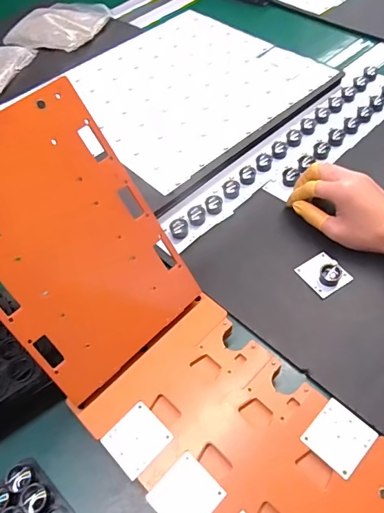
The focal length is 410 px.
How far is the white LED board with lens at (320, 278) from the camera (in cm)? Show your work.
Edge pixels: (307, 260), (338, 291)
Actual span ≈ 4.8 cm
Span in pixels = √((338 - 307)² + (291 - 260)²) = 44 px
Distance from the camera = focal length × actual span / span in pixels = 410 × 4.8 / 44 = 44.7 cm
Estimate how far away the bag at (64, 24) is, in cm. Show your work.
Edge pixels: (3, 41), (112, 16)
Actual span ≈ 22.8 cm
Span in pixels = √((112 - 3)² + (41 - 16)²) = 112 px
Distance from the camera = focal length × actual span / span in pixels = 410 × 22.8 / 112 = 83.5 cm
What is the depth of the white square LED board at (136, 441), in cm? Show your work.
Edge pixels: (115, 461), (158, 419)
Actual span ≈ 5.2 cm
Span in pixels = √((158 - 115)² + (461 - 419)²) = 60 px
Distance from the camera = focal length × actual span / span in pixels = 410 × 5.2 / 60 = 35.5 cm
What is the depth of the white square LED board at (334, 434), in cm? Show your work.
Edge pixels: (313, 420), (363, 459)
Actual span ≈ 5.2 cm
Span in pixels = √((363 - 313)² + (459 - 420)²) = 63 px
Distance from the camera = focal length × actual span / span in pixels = 410 × 5.2 / 63 = 33.8 cm
